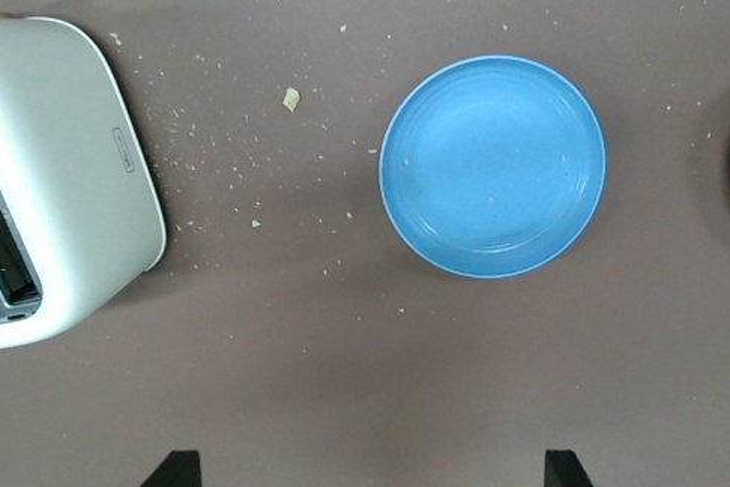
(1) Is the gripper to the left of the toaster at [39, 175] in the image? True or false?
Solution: false
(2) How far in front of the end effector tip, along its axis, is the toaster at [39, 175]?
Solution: 8.8 inches
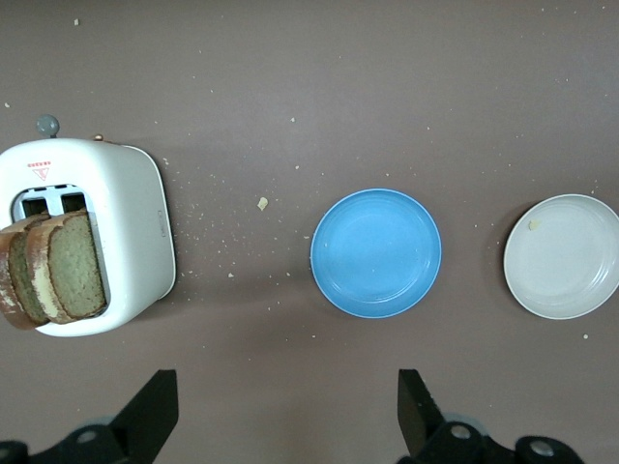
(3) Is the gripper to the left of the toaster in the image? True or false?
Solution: false
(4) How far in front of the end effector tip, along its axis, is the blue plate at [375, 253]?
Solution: 16.4 inches
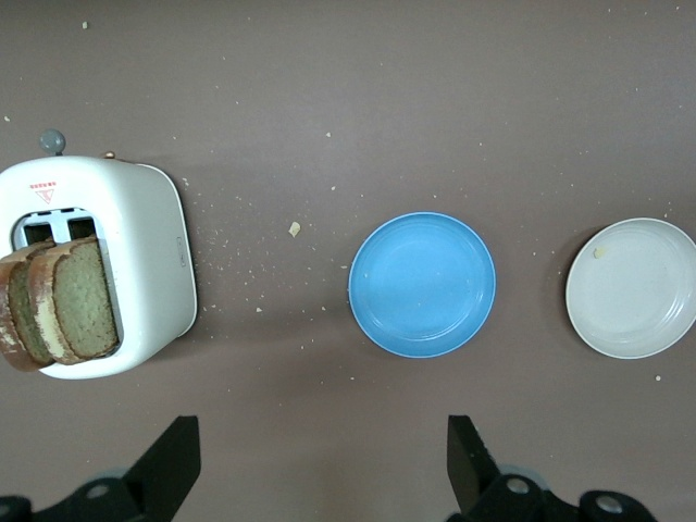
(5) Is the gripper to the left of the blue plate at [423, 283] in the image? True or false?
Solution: true
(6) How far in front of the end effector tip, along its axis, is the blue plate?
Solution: 16.4 inches
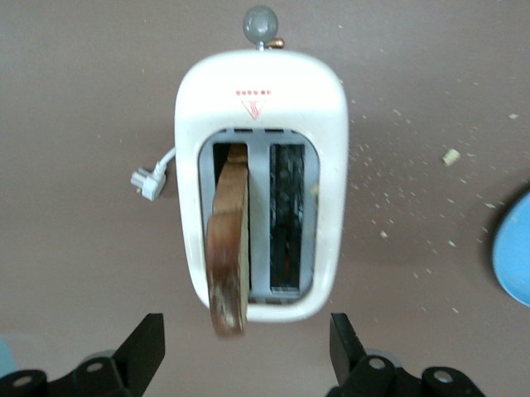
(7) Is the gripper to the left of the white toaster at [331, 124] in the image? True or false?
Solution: true
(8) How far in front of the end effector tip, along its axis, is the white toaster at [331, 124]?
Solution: 2.6 inches
